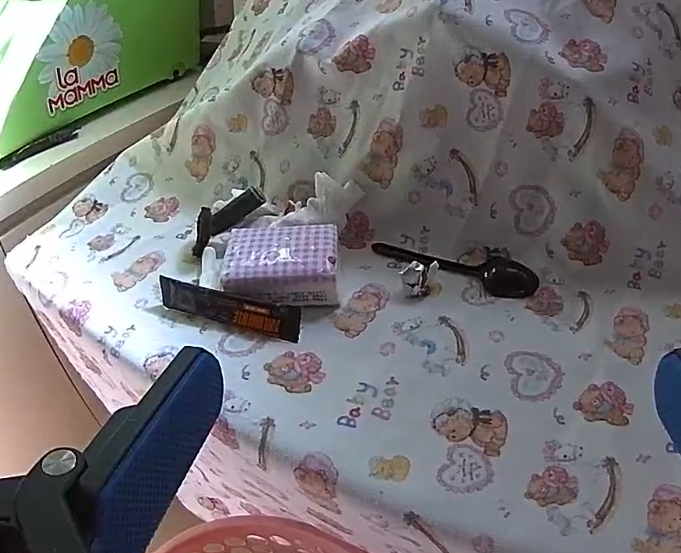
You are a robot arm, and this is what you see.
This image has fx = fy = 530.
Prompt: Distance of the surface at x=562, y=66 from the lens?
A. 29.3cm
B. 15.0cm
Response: A.

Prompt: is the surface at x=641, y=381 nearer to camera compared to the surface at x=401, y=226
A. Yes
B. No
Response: A.

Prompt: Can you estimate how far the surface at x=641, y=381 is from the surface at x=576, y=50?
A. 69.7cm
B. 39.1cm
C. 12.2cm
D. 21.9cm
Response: D.

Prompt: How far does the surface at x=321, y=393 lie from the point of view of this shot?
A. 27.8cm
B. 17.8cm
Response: A.

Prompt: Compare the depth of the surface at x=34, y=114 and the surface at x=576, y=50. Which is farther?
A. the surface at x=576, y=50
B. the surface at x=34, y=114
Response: B.

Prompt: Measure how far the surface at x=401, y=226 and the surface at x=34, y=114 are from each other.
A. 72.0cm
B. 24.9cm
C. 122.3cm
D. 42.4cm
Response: D.

